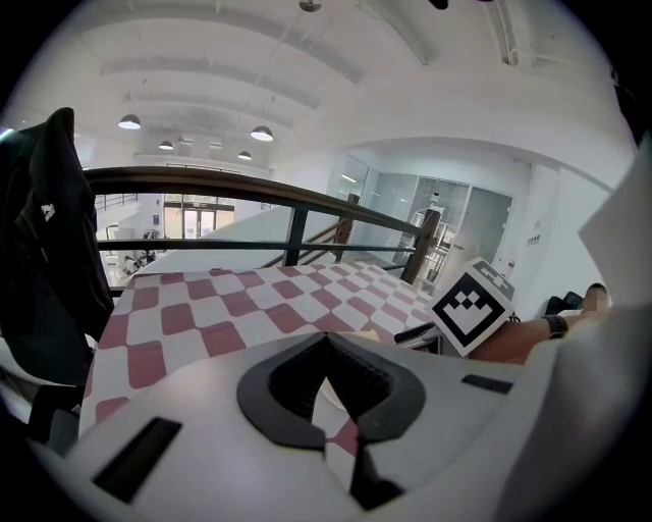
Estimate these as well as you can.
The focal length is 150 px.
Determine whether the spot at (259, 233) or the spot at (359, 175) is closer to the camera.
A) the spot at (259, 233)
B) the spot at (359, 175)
A

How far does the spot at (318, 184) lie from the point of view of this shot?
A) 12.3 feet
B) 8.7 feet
A

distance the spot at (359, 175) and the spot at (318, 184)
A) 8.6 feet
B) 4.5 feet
B

